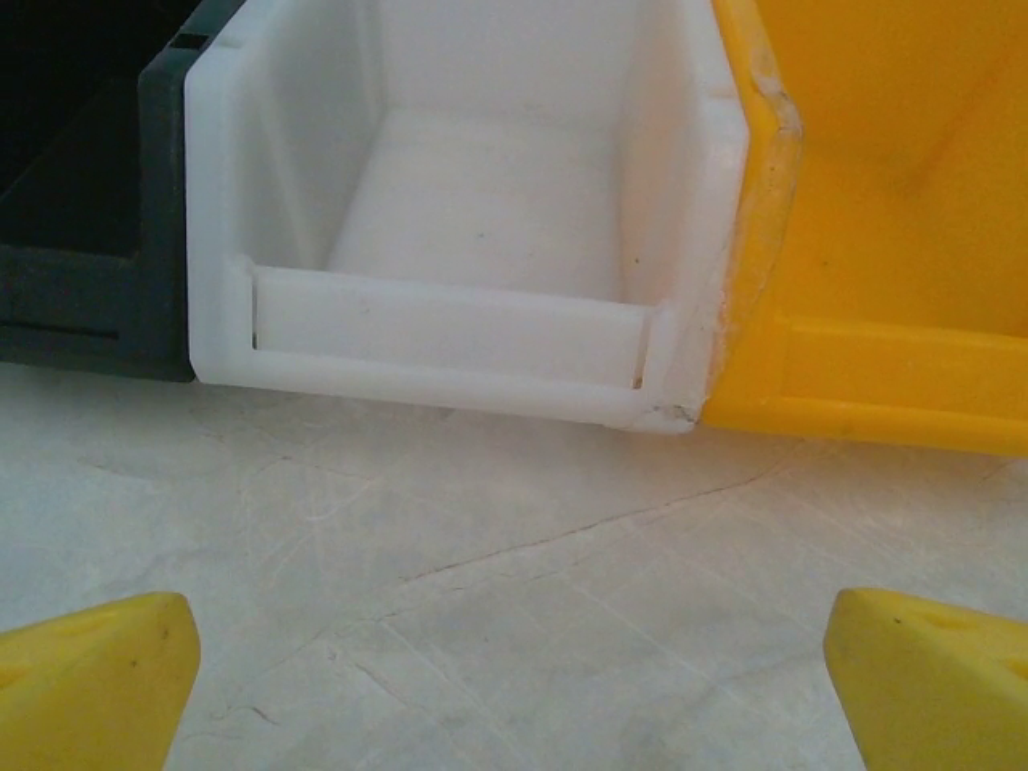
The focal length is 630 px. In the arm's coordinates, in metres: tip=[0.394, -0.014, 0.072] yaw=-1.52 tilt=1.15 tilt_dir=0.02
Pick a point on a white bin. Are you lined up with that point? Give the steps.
White bin: at (461, 201)
Going straight down, the gripper lands at: (491, 713)
Error right in the image ≈ -0.013 m
Error up in the image ≈ 0.174 m
Image right, in the arm's axes = (cos(yaw), sin(yaw)) = (cos(-1.52), sin(-1.52)) = (0.051, -0.999)
Image up, in the arm's axes = (-sin(yaw), cos(yaw)) = (0.999, 0.051)
Move = error right · image right + error up · image up = -0.013 · (0.051, -0.999) + 0.174 · (0.999, 0.051) = (0.173, 0.022) m
Goal = tip + move = (0.394, -0.014) + (0.173, 0.022) = (0.567, 0.008) m
Length of the move = √(0.173² + 0.022²) = 0.174 m
Lined up (within 0.02 m)? 0.174 ≥ 0.02, so no
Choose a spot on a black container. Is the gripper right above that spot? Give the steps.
Black container: at (93, 71)
Going straight down, the gripper lands at: (491, 713)
Error right in the image ≈ -0.170 m
Error up in the image ≈ 0.238 m
Image right, in the arm's axes = (cos(yaw), sin(yaw)) = (cos(-1.52), sin(-1.52)) = (0.051, -0.999)
Image up, in the arm's axes = (-sin(yaw), cos(yaw)) = (0.999, 0.051)
Move = error right · image right + error up · image up = -0.170 · (0.051, -0.999) + 0.238 · (0.999, 0.051) = (0.229, 0.182) m
Goal = tip + move = (0.394, -0.014) + (0.229, 0.182) = (0.623, 0.168) m
Length of the move = √(0.229² + 0.182²) = 0.293 m
Lined up (within 0.02 m)? 0.293 ≥ 0.02, so no
